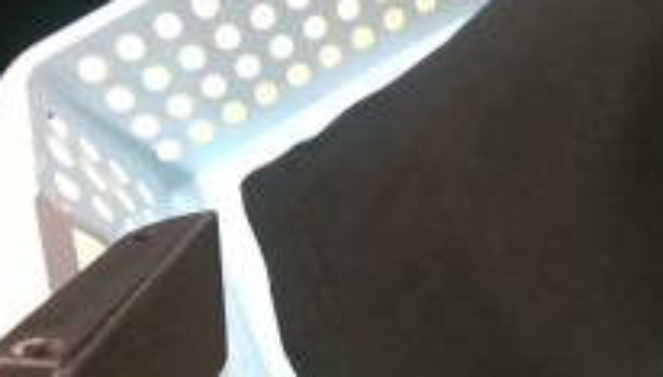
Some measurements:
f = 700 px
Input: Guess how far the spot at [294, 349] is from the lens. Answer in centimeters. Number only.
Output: 22.9
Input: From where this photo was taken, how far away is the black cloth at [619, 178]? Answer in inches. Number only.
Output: 8.0
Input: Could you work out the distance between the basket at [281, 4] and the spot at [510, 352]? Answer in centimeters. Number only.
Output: 15.1
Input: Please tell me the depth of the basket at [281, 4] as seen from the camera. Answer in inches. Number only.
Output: 10.5
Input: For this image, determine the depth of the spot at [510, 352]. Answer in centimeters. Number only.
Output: 19.7
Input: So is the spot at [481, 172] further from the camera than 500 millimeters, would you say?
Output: Nope
